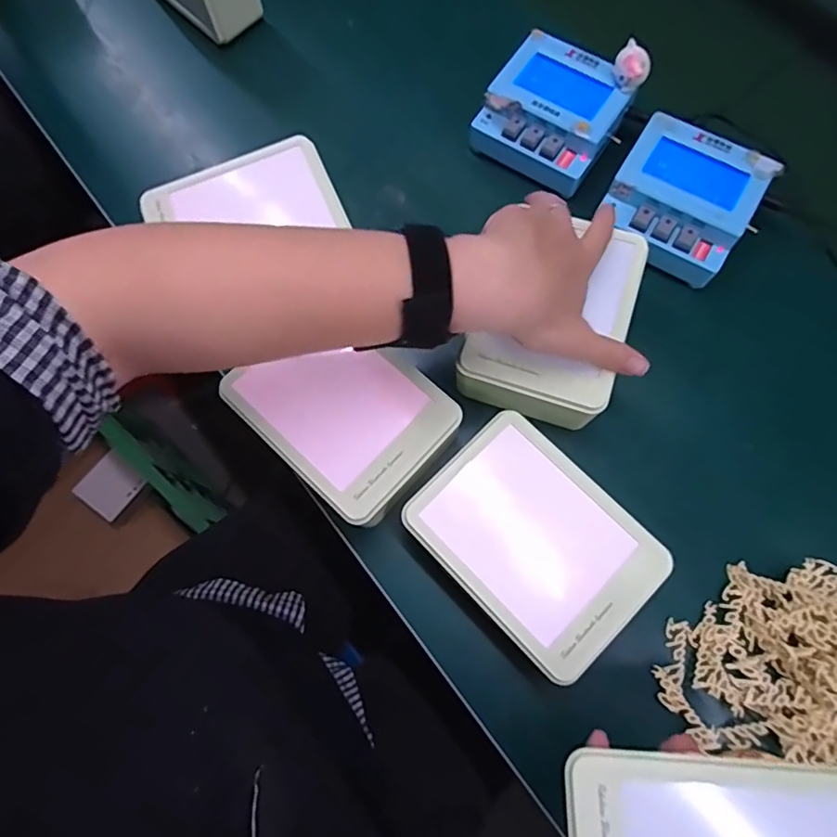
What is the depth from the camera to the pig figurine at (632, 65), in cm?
40.9
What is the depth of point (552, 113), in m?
0.417
